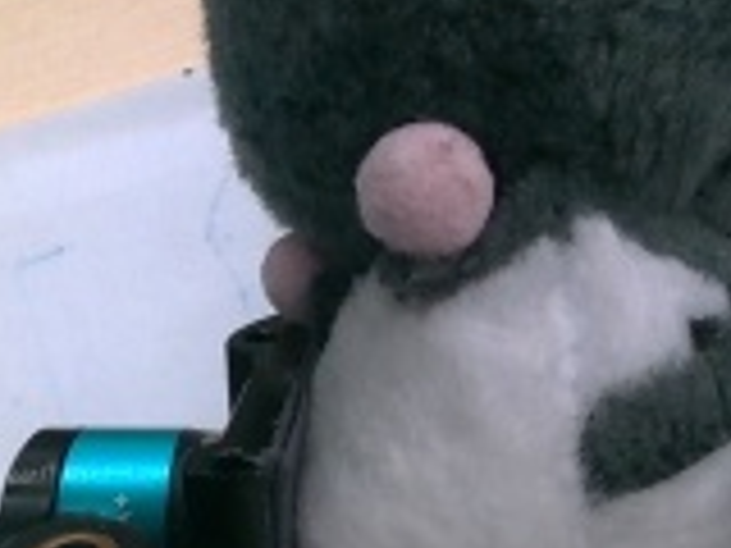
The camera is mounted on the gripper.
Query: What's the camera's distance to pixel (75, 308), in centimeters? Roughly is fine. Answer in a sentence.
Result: The range from the camera to pixel (75, 308) is 26 cm.
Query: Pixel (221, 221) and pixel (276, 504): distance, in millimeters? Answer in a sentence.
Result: Between pixel (221, 221) and pixel (276, 504), the distance is 204 mm.
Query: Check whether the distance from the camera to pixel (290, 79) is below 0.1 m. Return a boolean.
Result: True
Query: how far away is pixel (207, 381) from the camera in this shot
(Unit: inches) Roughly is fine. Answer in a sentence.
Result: From where the picture was taken, pixel (207, 381) is about 10 in away.
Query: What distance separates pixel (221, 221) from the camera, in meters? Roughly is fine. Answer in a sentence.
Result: Relative to the camera, pixel (221, 221) sits at a depth of 0.27 m.
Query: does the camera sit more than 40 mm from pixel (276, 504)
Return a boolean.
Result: True
